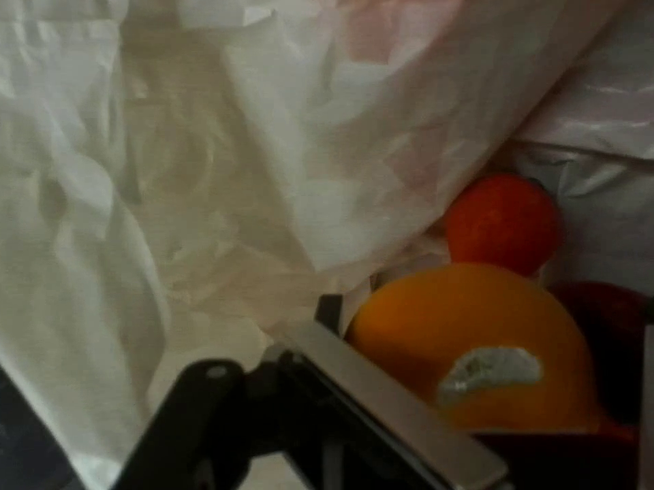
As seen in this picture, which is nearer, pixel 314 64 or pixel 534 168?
pixel 314 64

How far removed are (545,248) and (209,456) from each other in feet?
0.491

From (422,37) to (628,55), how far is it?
72 millimetres

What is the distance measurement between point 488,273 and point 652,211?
9.9 centimetres

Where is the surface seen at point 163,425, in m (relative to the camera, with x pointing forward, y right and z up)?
(0.091, -0.029, -0.032)

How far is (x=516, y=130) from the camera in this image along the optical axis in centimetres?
19.0

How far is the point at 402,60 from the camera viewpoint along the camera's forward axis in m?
0.160

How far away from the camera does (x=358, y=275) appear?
275 millimetres

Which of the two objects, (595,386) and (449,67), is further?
(449,67)

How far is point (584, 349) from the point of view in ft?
0.417

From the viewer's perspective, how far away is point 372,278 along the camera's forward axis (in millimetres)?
293

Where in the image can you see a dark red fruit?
(606,307)

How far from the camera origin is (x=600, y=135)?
0.175 meters

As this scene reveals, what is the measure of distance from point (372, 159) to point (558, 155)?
0.244 ft

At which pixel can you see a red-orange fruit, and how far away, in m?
(501,221), 0.186 m

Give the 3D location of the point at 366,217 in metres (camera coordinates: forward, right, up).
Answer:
(0.230, 0.018, 0.013)

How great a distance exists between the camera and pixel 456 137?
0.610 ft

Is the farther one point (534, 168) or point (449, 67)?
point (534, 168)

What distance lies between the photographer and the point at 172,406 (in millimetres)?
97
